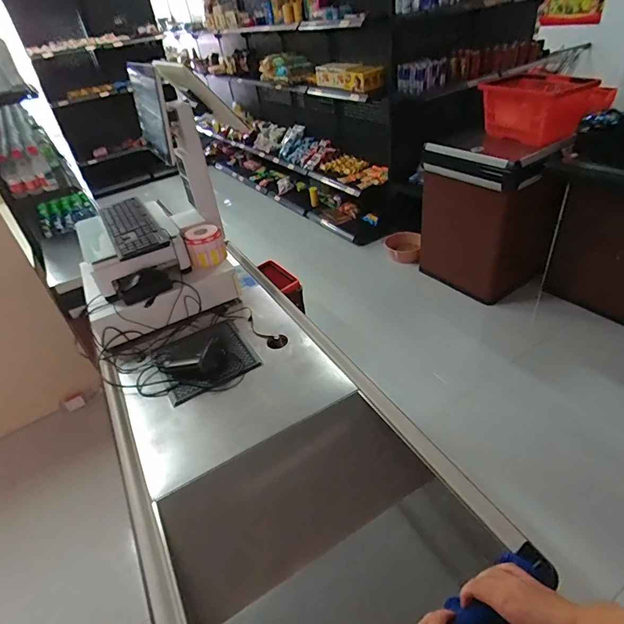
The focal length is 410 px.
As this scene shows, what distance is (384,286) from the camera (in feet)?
8.053

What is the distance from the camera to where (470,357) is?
2.243 m

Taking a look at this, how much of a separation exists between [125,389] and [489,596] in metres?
0.861

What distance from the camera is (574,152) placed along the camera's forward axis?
1.682 meters

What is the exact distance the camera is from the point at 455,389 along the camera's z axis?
76.74 inches

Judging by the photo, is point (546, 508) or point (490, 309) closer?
point (546, 508)

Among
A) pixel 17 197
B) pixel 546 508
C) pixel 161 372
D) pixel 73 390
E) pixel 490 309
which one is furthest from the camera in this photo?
pixel 490 309

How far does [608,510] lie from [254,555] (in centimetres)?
121.2

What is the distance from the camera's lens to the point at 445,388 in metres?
1.981

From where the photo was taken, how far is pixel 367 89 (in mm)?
2447

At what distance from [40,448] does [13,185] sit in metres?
1.199

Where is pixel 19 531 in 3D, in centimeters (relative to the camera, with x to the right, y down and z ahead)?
(-124.2, 93.3, 175.6)

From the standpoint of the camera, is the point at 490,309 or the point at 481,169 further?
the point at 490,309

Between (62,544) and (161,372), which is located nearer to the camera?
(161,372)

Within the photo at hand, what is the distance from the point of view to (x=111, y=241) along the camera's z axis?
112.8 cm

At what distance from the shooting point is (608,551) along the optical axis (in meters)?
1.314

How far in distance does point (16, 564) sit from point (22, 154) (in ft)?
5.565

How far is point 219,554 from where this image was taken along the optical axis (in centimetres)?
137.0

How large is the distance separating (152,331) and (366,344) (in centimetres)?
143.0

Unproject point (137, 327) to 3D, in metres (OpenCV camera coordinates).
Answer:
(-0.480, 0.042, 1.141)

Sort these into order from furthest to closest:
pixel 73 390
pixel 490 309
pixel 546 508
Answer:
pixel 490 309 > pixel 73 390 > pixel 546 508

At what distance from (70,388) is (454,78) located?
264.6cm

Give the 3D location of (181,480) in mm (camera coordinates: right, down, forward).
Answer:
(-261, 338, 829)
